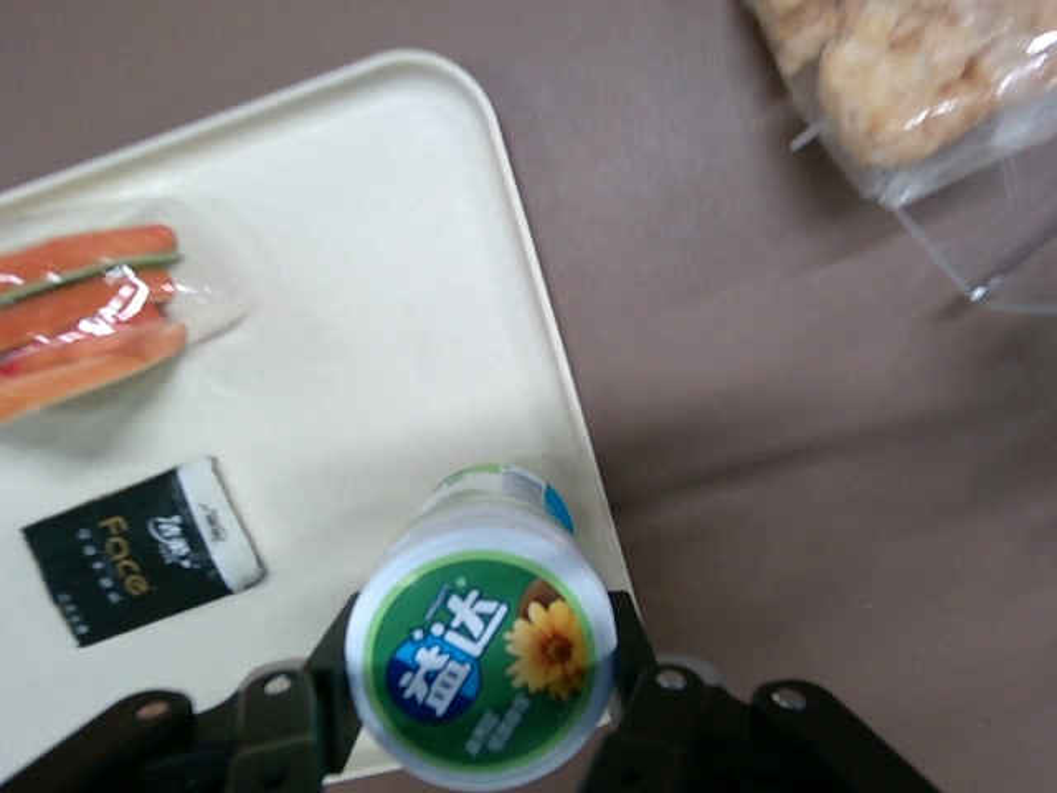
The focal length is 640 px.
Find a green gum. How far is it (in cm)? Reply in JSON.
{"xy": [483, 666], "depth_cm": 12.3}
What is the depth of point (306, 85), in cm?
23.2
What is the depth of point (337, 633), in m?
0.127
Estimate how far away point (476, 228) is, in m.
0.240
